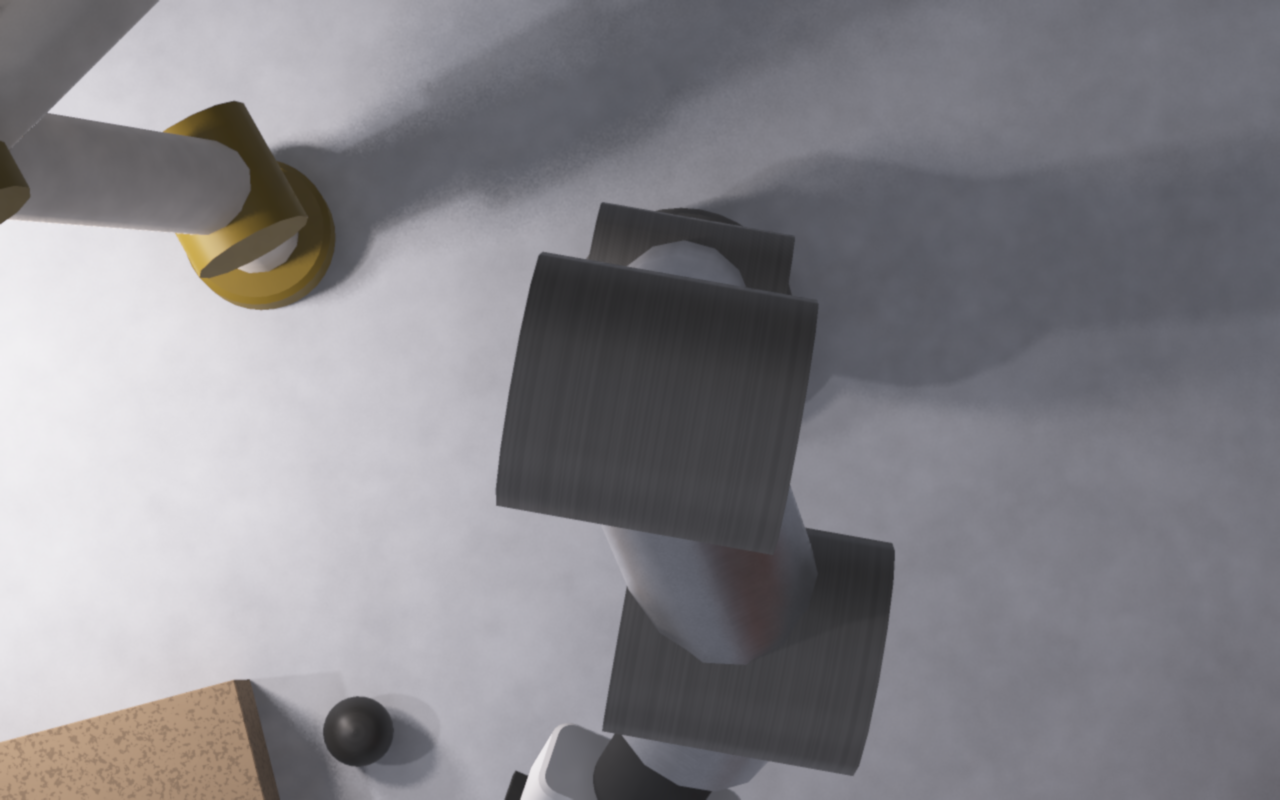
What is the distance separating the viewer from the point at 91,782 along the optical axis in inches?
65.42

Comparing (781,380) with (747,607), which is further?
(747,607)

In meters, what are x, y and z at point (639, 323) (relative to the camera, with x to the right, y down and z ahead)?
(0.000, -0.030, 1.117)

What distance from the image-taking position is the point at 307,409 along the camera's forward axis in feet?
5.746

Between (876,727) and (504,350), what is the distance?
32.8 cm

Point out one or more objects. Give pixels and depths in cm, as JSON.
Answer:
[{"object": "ball", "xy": [358, 731], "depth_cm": 168.9}]

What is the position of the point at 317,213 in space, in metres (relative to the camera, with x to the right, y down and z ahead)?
(-0.198, -0.114, 1.728)

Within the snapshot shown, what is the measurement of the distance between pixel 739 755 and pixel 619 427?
0.749 ft

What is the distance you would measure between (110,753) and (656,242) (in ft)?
1.450

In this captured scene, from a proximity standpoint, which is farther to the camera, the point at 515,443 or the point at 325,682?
the point at 325,682

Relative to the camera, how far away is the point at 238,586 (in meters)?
1.741

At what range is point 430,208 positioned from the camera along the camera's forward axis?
5.786 feet

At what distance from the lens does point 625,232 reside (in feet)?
5.324

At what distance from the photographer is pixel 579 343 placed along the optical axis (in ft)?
3.640

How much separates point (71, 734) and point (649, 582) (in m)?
0.592

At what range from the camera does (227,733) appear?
1.664 meters

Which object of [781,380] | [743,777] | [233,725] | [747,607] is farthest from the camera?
[233,725]

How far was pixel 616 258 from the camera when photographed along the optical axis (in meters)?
1.613
